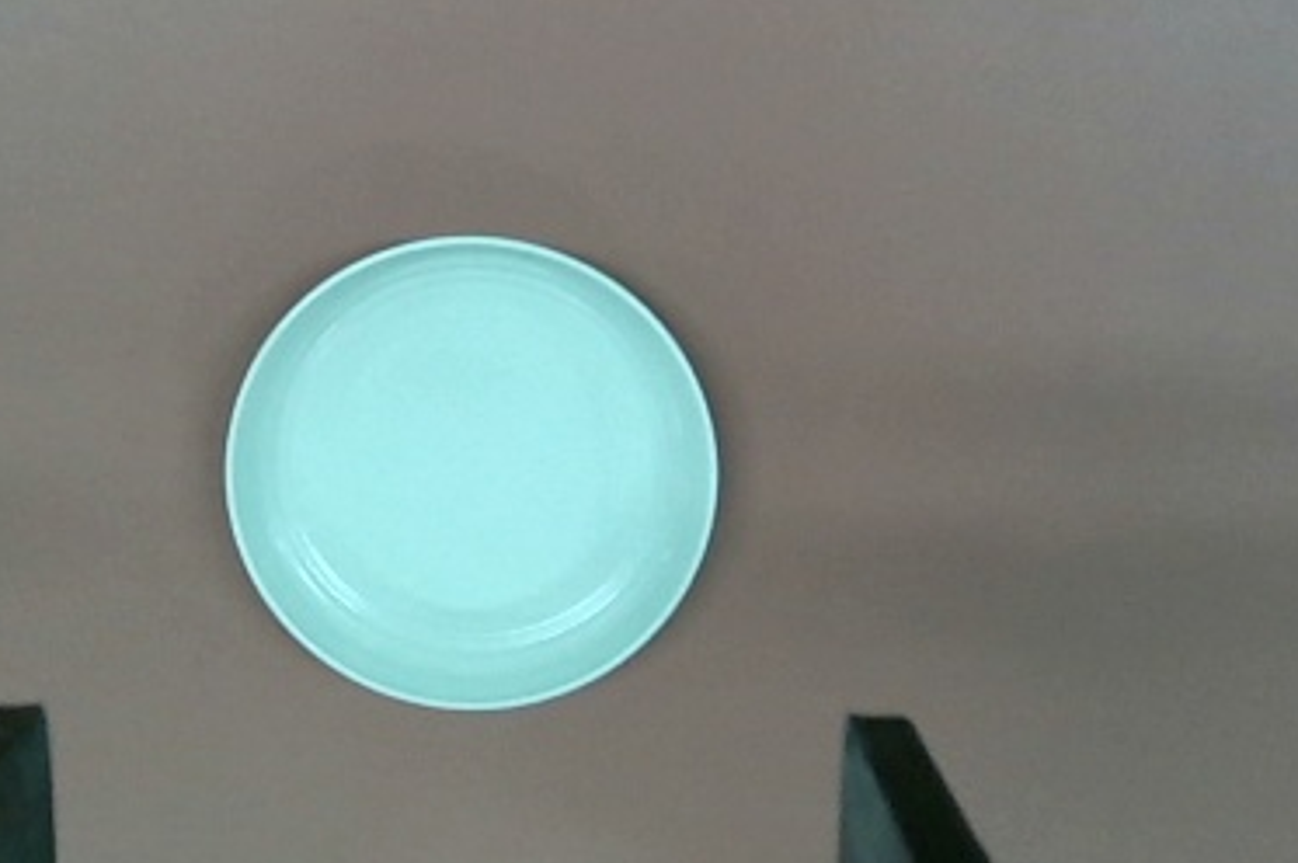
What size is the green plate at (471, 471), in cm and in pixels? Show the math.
Real size ≈ 20.0 cm
Edge pixels: (227, 474), (718, 474)
Size in the image = 718 − 227 = 491 px
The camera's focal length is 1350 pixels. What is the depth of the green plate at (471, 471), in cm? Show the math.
Depth = focal length × real size / size in the image = 1350 × 20.0 / 491 = 55.0 cm
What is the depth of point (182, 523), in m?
0.574
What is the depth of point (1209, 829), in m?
0.584
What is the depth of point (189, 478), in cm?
57.1
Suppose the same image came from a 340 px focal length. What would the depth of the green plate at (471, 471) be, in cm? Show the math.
Depth = focal length × real size / size in the image = 340 × 20.0 / 491 = 13.8 cm
